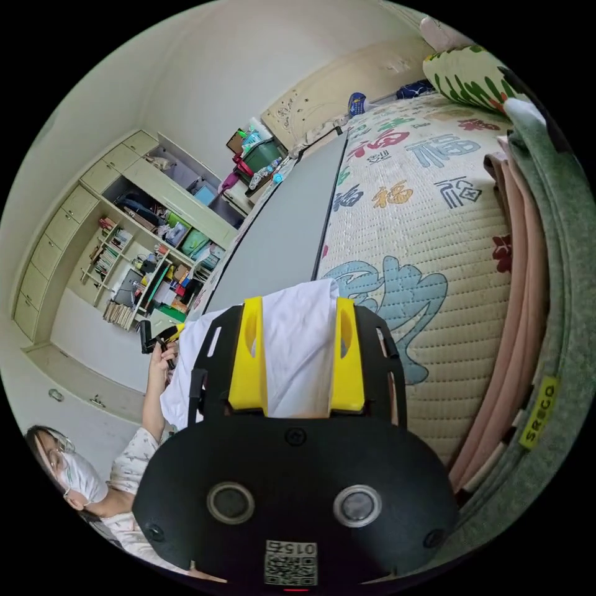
### Compute the depth of the surface at 361,182 in camera coordinates. No need to be exact. Reply in plain English.
14 in or so.

### Depth reading at the surface at 416,429? No need to be exact. Reply in plain English.
Around 4 in.

### How far away does the surface at 270,186 sit from the point where this was shot? No need to be exact. Reply in plain English.
It's about 58 in away.

### Next, the distance between the surface at 322,172 and the surface at 202,241. No need to be exact. Reply in plain English.
It's about 120 in.

### Which of these two is further from the camera: the surface at 195,195, the surface at 322,172? Reply in plain English.
It's the surface at 195,195.

### the surface at 202,241 or the surface at 226,262 nearer to camera
Reply in plain English.
The surface at 226,262 sits closer.

